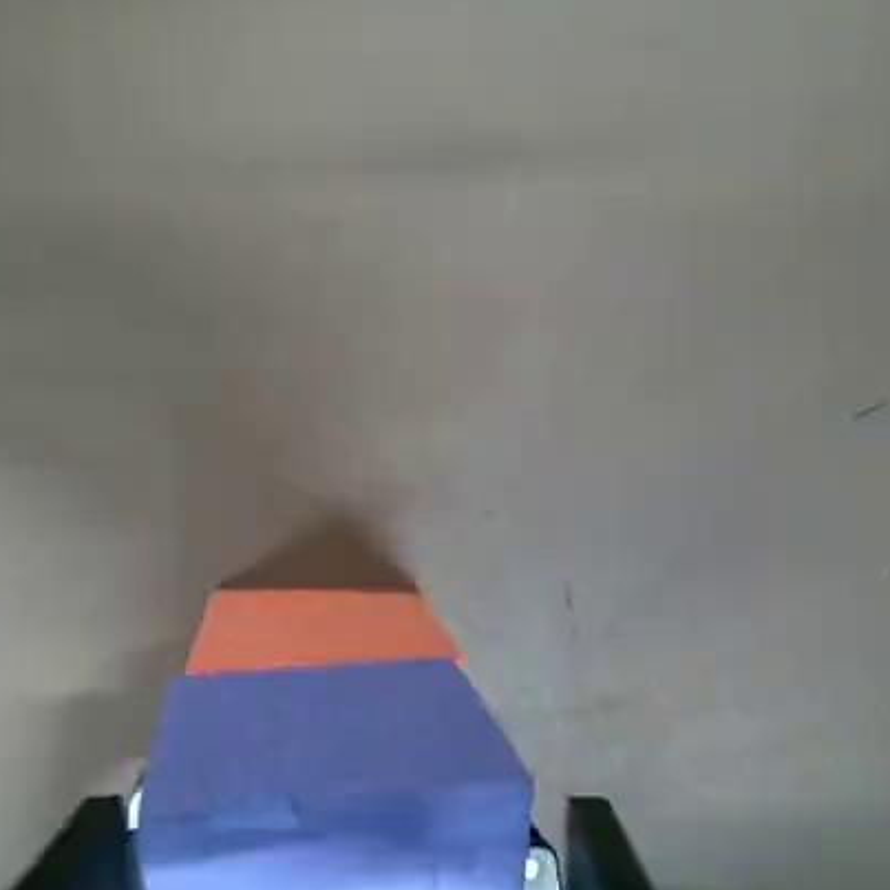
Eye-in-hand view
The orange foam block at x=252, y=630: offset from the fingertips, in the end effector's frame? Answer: Left: 0.026 m, up: 0.022 m, forward: 0.048 m.
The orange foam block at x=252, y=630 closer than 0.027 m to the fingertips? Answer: No.
